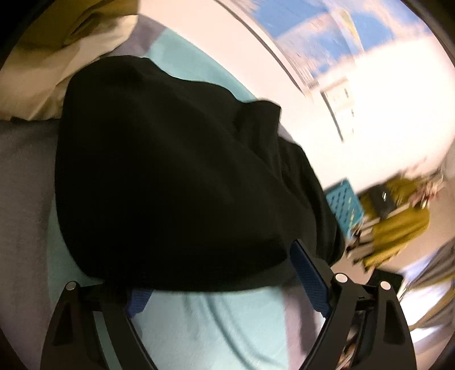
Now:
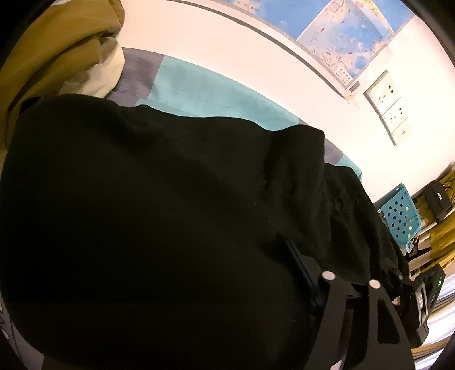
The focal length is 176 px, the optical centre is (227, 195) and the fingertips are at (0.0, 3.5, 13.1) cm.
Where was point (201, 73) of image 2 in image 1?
[191, 49]
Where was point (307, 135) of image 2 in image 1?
[268, 106]
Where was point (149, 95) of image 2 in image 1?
[144, 55]
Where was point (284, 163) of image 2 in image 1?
[251, 119]
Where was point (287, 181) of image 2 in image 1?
[253, 133]
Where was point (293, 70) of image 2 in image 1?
[265, 61]
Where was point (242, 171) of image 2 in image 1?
[221, 117]
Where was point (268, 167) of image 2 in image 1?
[238, 122]
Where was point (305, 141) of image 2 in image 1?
[265, 110]
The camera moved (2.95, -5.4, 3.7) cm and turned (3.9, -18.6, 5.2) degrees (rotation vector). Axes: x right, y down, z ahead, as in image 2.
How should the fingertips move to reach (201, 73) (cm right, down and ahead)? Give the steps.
Same point in image 1: (191, 49)
Lens distortion: too large to triangulate
Depth by eye ≈ 20.7 cm
Right of the camera ≈ -3.8 cm
Down from the camera ≈ -17.6 cm
From the fingertips = (right, down, depth) - fingertips = (-3.8, -17.6, 20.7) - (0.0, 3.5, 13.1) = (-3.8, -21.1, 7.6) cm
Between the fingers? no
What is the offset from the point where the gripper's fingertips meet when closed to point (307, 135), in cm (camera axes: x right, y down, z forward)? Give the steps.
Same point in image 1: (268, 106)
Lens distortion: too large to triangulate
Depth by eye ≈ 15.4 cm
Right of the camera ≈ 7.9 cm
Down from the camera ≈ -6.0 cm
From the fingertips = (right, down, depth) - fingertips = (7.9, -6.0, 15.4) - (0.0, 3.5, 13.1) = (7.9, -9.5, 2.3) cm
Between the fingers? no
